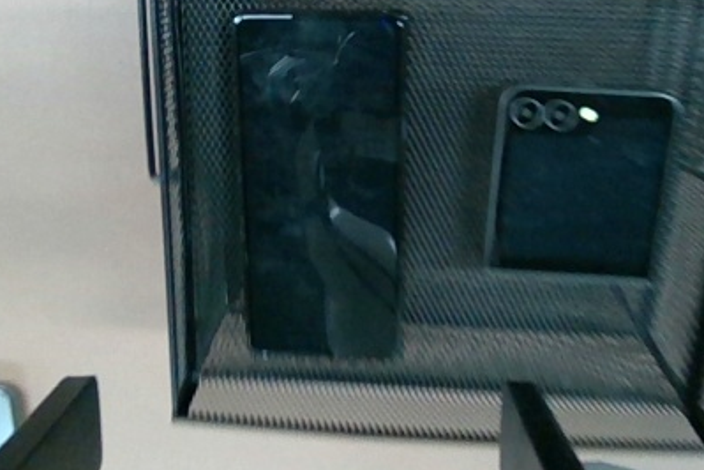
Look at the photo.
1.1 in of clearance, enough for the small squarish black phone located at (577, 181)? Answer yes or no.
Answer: No
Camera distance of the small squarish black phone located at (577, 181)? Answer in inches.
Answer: About 11.0 in
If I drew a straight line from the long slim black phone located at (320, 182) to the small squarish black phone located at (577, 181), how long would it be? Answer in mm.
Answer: About 107 mm
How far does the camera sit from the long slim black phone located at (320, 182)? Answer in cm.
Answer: About 29.0 cm
